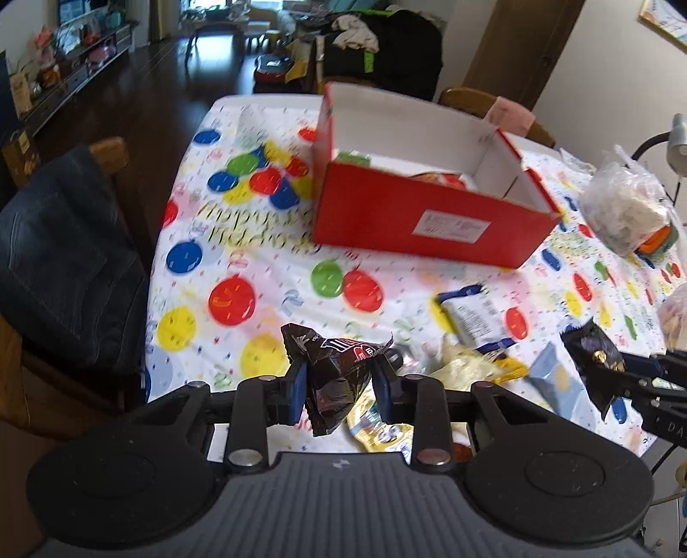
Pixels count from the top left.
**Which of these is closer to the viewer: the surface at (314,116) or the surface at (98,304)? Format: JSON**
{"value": "surface at (98,304)"}

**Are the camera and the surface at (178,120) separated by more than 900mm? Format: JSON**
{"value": true}

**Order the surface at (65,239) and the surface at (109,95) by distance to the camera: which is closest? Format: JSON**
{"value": "surface at (65,239)"}

